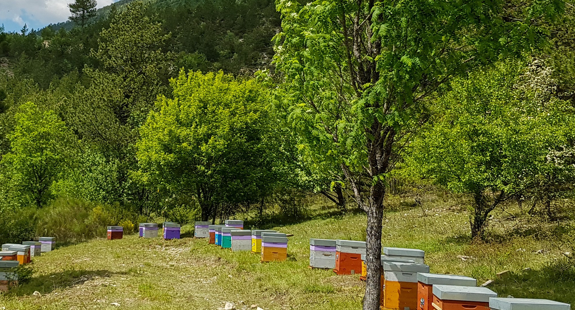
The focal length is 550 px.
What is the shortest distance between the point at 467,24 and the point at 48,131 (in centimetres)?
3041

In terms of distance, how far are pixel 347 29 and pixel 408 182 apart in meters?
16.2

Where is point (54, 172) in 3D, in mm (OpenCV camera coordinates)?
(-15706, 1174, 35036)

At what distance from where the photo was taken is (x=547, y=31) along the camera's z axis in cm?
1107

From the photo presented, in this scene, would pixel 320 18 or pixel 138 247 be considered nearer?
pixel 320 18

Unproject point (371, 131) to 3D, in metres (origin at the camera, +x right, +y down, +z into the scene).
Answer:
(1.59, -0.44, 11.05)

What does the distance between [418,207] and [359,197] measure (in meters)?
21.4

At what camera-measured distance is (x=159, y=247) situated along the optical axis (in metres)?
25.5

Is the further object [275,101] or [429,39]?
[275,101]

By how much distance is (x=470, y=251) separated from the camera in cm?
1655

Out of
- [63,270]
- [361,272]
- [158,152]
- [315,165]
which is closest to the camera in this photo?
[315,165]

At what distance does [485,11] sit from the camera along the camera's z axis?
1066 centimetres

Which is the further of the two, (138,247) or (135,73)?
(135,73)

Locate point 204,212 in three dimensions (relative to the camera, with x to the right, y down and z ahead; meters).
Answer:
(-5.04, 3.46, 32.18)

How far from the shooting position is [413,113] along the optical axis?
1075 centimetres

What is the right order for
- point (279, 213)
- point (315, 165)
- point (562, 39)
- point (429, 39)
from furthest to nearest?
point (279, 213), point (562, 39), point (315, 165), point (429, 39)

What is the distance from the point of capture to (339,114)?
11611mm

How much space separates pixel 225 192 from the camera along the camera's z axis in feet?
102

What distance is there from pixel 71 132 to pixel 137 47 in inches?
339

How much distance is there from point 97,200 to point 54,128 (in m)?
5.57

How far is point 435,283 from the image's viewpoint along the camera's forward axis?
8.97 m

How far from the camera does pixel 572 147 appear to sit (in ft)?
59.6

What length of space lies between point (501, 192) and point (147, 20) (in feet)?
110
